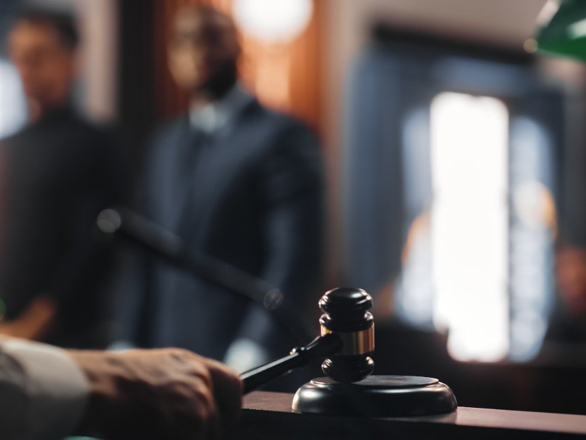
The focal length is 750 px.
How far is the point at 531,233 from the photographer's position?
6.06 m

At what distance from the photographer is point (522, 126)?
6088mm

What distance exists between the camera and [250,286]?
1.55m

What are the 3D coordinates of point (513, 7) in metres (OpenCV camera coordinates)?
(1.74, -1.68, 5.97)

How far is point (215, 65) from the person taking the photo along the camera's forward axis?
2.37 meters

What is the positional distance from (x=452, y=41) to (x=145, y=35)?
2447 millimetres

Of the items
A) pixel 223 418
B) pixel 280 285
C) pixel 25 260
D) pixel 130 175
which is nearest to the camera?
pixel 223 418

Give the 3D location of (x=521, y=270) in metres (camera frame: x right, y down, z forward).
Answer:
(1.82, 0.40, 6.02)

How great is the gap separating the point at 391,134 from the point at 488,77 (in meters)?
1.25

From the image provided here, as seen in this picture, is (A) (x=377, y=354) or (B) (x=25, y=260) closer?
(A) (x=377, y=354)

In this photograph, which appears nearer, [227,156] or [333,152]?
[227,156]

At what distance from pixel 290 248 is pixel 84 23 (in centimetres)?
236

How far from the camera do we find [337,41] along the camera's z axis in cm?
502

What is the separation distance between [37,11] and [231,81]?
1842mm

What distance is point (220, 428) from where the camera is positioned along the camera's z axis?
2.40 feet

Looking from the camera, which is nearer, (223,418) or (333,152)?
(223,418)

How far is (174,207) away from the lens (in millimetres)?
2385

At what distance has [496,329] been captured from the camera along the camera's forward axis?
19.5 ft

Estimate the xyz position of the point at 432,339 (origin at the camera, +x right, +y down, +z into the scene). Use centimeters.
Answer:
(41, 35, 223)

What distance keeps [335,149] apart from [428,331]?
2776 millimetres

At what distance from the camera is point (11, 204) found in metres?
2.83

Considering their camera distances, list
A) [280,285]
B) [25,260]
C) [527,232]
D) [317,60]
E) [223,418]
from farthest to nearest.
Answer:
[527,232] → [317,60] → [25,260] → [280,285] → [223,418]

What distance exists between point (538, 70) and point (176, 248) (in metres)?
5.38
